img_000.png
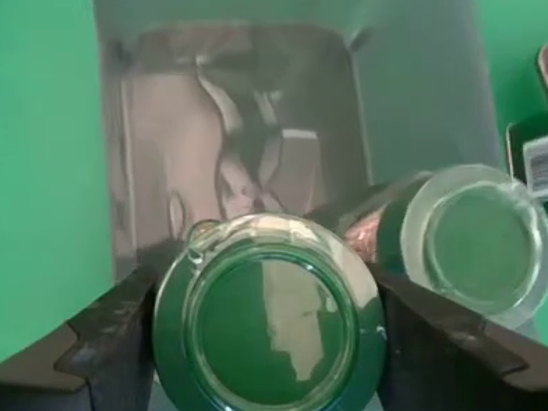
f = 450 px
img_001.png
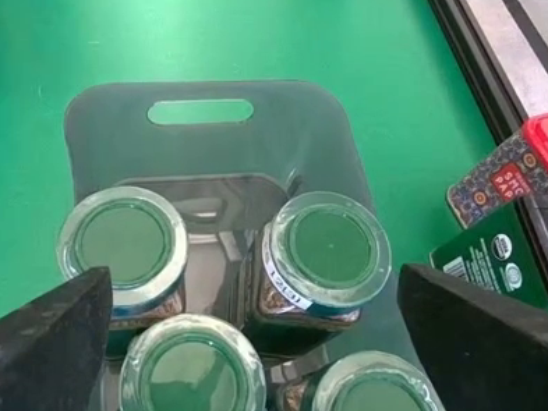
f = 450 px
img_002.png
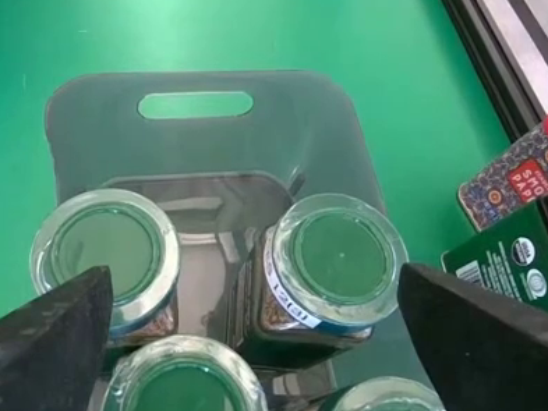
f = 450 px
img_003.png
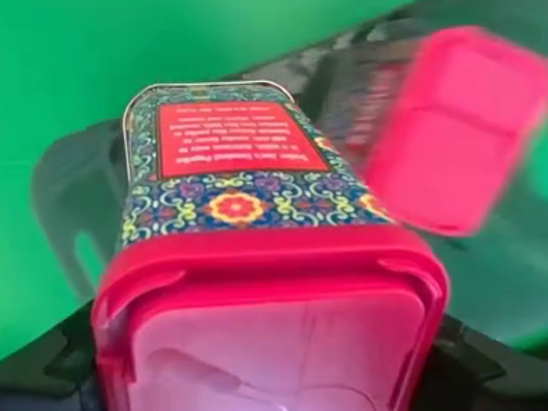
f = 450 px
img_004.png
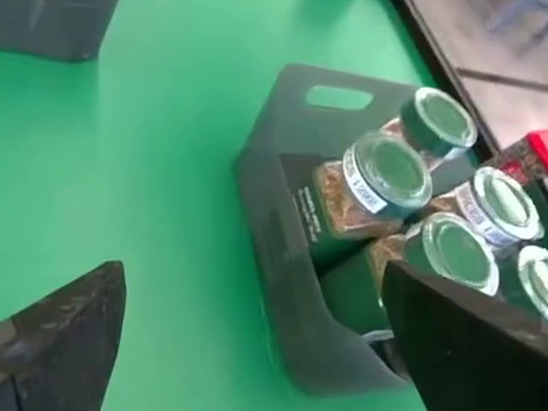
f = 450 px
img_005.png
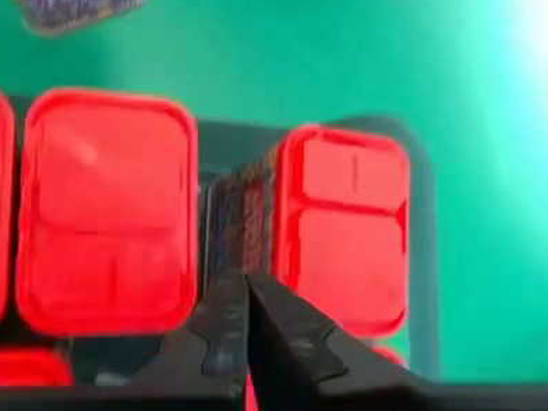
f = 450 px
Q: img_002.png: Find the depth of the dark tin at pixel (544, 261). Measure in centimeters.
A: 22.0 cm
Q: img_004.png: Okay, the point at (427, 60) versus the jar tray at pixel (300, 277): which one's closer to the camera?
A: the jar tray at pixel (300, 277)
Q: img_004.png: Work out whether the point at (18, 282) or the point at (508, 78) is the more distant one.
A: the point at (508, 78)
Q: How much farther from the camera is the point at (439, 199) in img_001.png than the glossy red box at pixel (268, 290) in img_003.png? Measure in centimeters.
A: 27.4 cm
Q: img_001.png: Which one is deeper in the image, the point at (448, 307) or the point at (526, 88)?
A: the point at (526, 88)
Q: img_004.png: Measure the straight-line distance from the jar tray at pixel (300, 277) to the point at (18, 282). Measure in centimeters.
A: 15.1 cm
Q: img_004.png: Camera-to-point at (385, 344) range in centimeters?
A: 24.1 cm
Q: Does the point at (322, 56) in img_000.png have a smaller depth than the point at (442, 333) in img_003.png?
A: no
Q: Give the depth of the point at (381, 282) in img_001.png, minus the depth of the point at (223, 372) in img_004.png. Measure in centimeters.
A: -8.5 cm
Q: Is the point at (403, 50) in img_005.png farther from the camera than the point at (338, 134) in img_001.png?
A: yes
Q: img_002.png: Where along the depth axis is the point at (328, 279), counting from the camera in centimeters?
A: 14.4 cm
